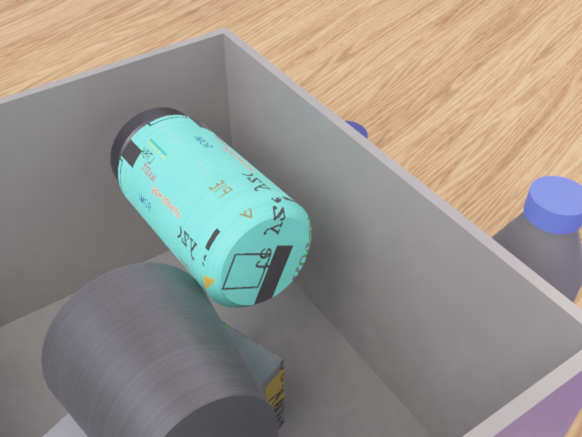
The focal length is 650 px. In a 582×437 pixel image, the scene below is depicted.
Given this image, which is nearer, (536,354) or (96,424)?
(96,424)

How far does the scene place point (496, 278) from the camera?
11.36 inches

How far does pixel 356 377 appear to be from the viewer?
43.1cm

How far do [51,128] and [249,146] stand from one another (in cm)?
13.3

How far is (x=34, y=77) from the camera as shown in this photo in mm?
700

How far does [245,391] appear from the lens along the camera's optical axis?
252 millimetres

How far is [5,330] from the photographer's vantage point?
18.03 inches

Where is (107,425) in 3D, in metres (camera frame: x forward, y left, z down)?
(0.254, 0.071, 0.080)

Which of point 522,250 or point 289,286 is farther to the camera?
point 289,286

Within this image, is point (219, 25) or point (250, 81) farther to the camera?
point (219, 25)

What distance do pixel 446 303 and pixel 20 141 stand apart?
0.853 feet

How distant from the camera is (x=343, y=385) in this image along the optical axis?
1.400ft

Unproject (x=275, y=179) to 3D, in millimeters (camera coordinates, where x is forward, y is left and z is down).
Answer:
(446, 11, -26)

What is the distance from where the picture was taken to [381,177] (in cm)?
33.4

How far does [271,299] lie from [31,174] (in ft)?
0.608

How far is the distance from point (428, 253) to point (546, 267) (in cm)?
6.5

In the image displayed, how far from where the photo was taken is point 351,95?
67.6cm
